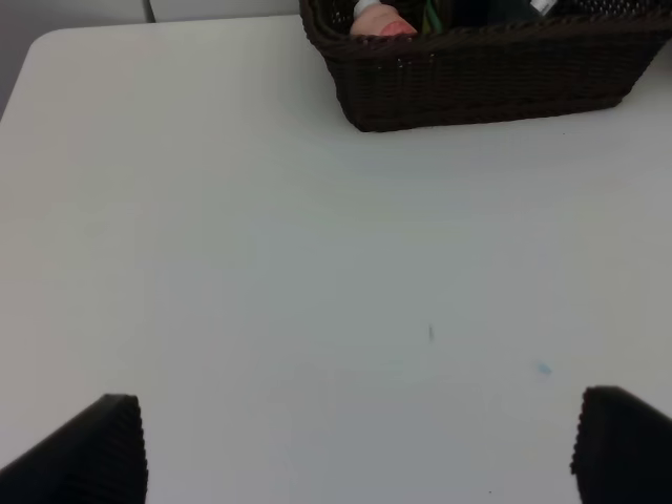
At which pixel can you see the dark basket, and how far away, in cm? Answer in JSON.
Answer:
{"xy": [474, 84], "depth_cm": 47.2}

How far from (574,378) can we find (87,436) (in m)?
0.34

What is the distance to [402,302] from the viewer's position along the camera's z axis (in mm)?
419

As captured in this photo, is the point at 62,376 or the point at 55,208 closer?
the point at 62,376

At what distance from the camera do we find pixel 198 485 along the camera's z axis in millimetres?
347

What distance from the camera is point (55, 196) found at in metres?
0.48

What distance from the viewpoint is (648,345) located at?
40.0 cm

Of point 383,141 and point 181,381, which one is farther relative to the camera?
point 383,141

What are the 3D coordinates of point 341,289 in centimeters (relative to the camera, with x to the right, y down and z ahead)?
(0.0, 2.3, 42.7)

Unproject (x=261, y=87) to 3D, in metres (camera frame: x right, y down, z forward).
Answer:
(-0.070, -0.147, 0.560)

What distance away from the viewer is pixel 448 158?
504mm

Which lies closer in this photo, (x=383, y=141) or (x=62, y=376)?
(x=62, y=376)

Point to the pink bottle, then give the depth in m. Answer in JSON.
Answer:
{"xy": [378, 18], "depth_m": 0.491}

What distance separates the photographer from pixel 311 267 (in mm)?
438

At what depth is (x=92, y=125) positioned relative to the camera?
52.9 centimetres

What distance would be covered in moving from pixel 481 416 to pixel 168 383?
0.19m

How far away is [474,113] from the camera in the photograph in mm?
506

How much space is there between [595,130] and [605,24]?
0.12m

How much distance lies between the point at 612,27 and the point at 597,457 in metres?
0.39
